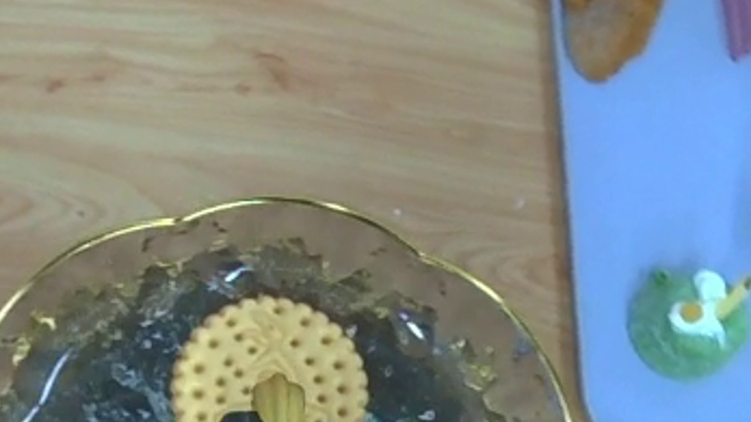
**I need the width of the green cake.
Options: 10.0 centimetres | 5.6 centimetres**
5.6 centimetres

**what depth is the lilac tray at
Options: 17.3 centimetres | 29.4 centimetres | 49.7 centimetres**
49.7 centimetres

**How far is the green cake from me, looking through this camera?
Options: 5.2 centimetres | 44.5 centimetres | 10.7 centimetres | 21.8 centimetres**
44.5 centimetres

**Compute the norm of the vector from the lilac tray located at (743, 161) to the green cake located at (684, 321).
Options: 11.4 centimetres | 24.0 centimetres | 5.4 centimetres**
11.4 centimetres

